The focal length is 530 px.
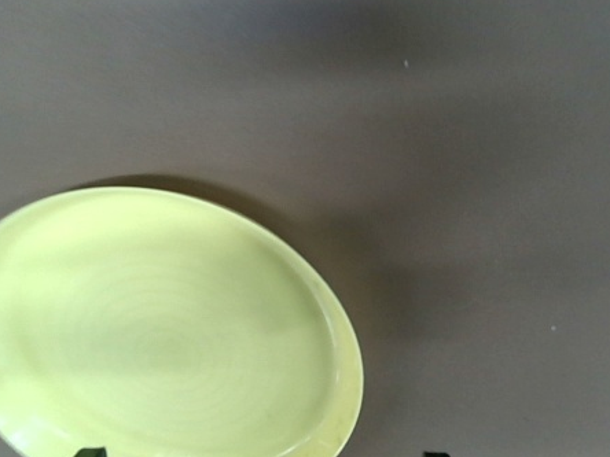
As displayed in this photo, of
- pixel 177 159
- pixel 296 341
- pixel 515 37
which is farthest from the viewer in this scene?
pixel 296 341

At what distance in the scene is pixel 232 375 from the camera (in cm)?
25.4

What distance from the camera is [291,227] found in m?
0.223

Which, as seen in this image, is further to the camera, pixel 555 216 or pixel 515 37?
pixel 555 216

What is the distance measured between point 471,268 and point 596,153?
0.064 meters

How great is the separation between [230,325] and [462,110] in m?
0.134

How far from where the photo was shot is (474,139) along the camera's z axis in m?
0.202

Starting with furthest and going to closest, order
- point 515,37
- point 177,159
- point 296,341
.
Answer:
point 296,341, point 177,159, point 515,37

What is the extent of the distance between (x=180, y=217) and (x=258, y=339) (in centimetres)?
6.8

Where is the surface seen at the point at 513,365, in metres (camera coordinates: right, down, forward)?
(0.098, 0.065, 0.244)

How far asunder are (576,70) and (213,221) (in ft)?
0.476

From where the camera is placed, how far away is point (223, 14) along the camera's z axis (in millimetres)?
190

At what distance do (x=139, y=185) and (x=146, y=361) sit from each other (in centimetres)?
8.9

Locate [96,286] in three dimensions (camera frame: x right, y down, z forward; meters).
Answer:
(-0.093, 0.026, 0.237)

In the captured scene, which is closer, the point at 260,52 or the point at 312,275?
the point at 260,52

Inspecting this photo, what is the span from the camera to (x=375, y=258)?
0.226m

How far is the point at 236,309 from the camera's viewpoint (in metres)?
0.237

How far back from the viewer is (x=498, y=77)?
0.633ft

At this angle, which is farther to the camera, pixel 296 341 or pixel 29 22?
pixel 296 341

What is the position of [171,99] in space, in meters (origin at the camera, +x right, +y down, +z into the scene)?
(-0.050, -0.048, 0.203)

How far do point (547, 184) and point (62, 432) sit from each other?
262mm

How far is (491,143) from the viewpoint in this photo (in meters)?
0.203

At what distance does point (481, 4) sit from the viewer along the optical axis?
184 mm
